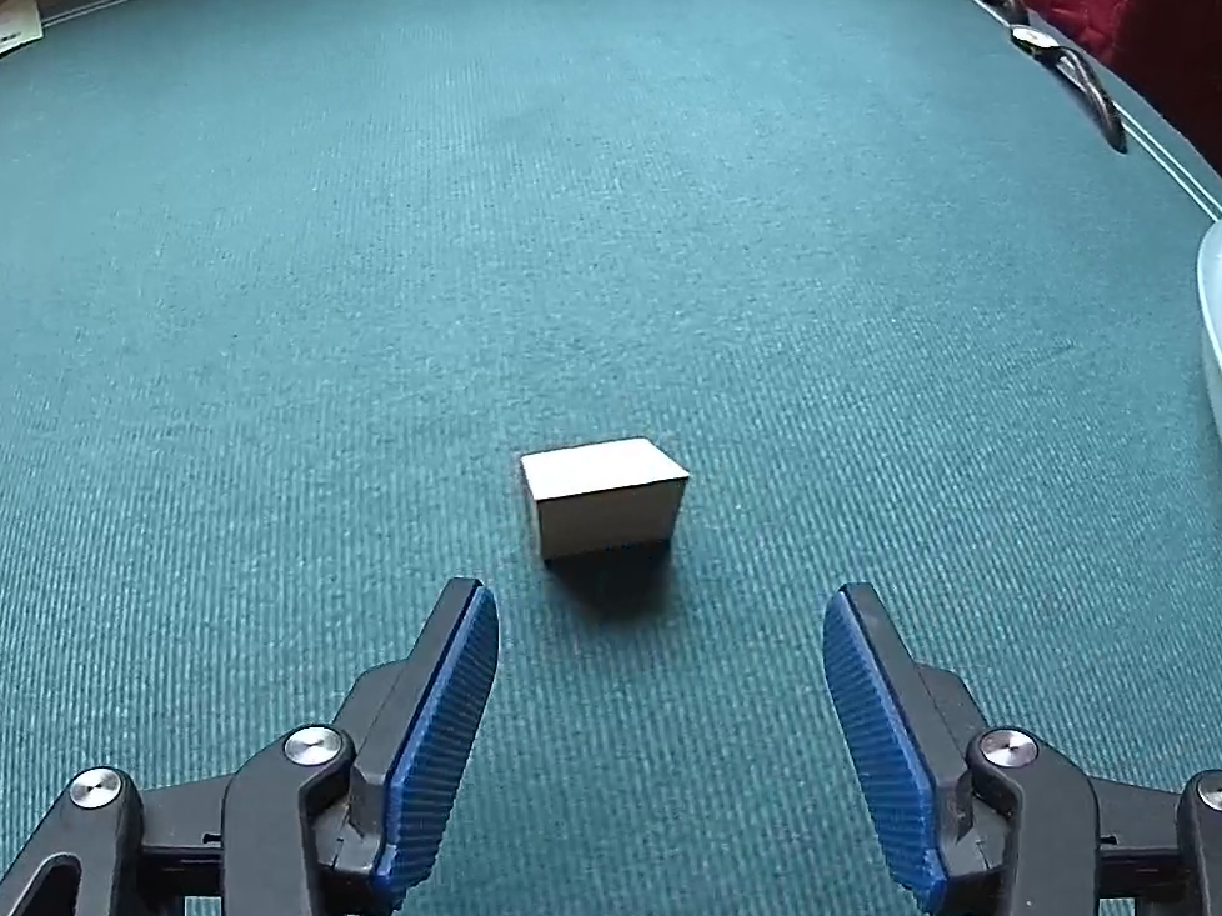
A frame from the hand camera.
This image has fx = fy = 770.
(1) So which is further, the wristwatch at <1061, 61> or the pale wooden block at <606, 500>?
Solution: wristwatch
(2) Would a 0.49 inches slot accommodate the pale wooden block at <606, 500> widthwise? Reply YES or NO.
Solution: NO.
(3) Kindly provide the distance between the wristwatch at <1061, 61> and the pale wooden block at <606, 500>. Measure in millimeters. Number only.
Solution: 380
